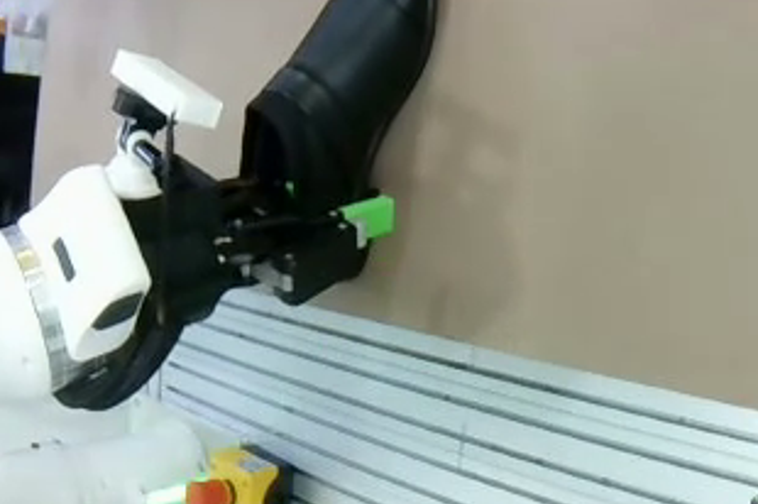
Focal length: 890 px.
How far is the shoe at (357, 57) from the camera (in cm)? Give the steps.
Physical size ≈ 7.8 cm
Edges: (306, 36), (414, 82)
Apparent size = √((414 - 306)² + (82 - 36)²) = 117 px
Depth = focal length · physical size / apparent size = 890 · 7.8 / 117 = 59.3 cm
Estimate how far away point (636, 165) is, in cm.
49.3
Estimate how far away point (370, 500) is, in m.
0.821
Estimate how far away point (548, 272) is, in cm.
53.1
